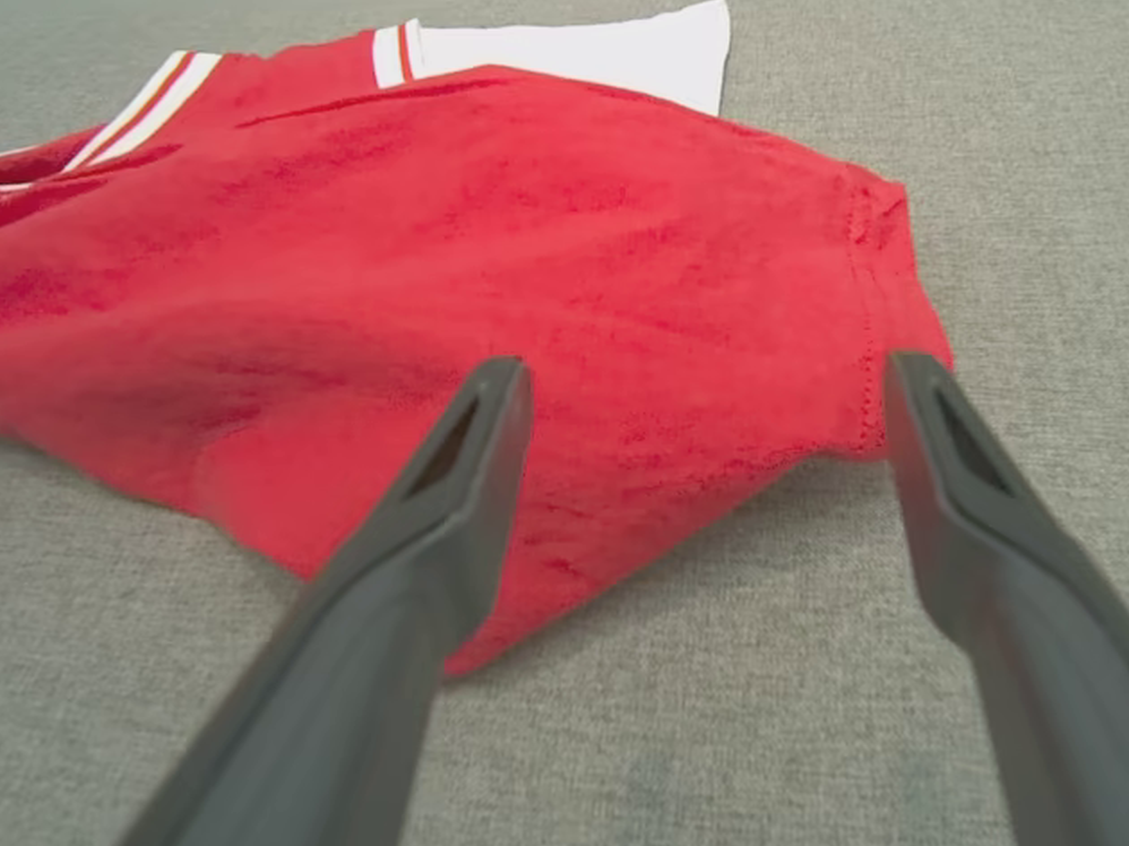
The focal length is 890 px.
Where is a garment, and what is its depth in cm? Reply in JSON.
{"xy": [199, 291], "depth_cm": 20.1}
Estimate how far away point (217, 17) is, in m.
0.42
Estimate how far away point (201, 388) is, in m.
0.19
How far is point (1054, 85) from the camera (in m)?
0.30
